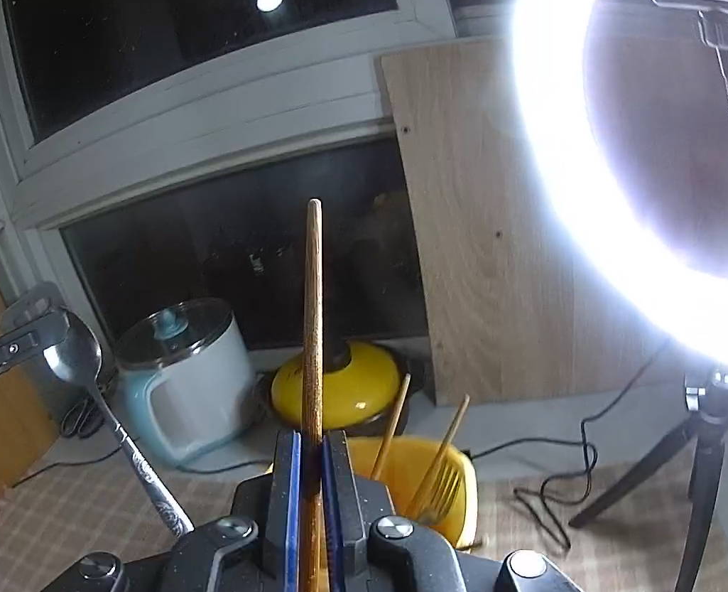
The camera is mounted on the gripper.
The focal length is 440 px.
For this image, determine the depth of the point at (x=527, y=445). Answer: Estimated at 441 mm.
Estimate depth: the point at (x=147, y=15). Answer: Around 443 mm.
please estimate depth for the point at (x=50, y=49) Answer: Estimated at 465 mm.
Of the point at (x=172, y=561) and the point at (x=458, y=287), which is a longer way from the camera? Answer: The point at (x=458, y=287).
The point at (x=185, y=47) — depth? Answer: I'd estimate 462 mm.
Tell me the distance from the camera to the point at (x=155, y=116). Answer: The depth is 482 mm.
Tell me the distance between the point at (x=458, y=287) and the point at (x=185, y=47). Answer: I'd say 450 mm.
